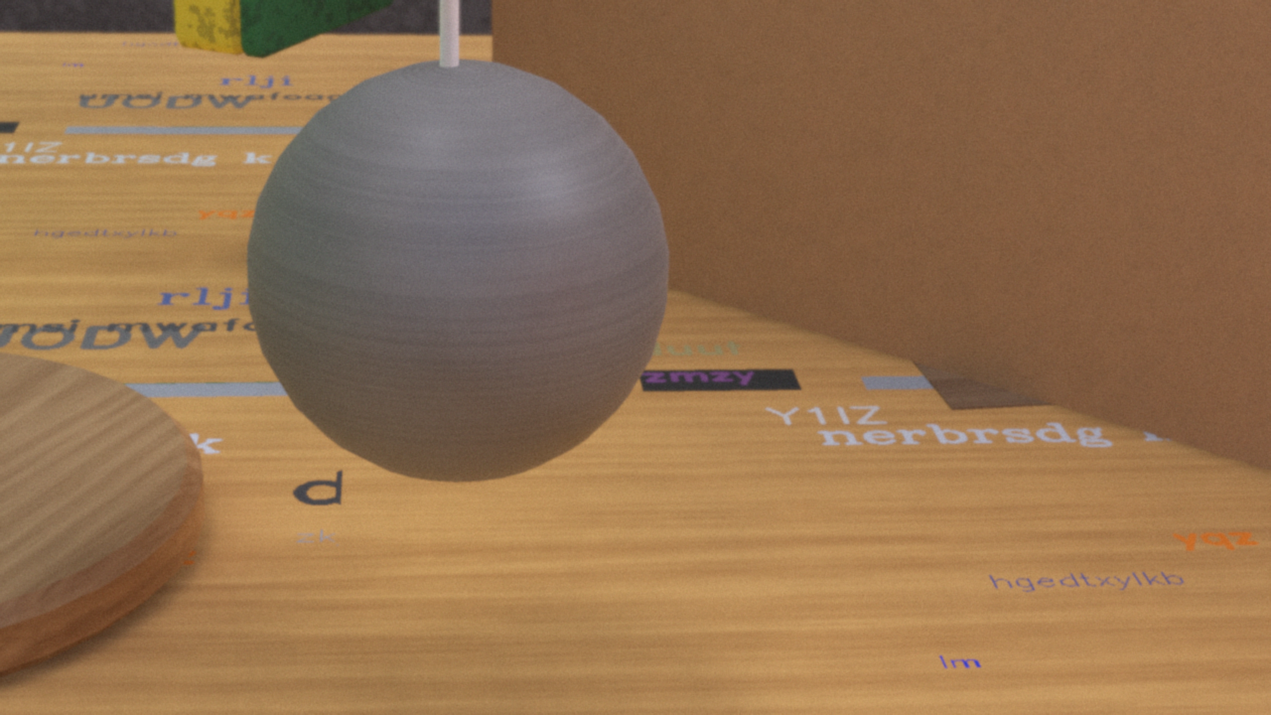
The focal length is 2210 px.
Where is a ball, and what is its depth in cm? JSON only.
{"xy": [457, 271], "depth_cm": 31.8}
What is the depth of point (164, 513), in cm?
40.8
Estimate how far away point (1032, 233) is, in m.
0.49
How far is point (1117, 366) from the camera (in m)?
0.49
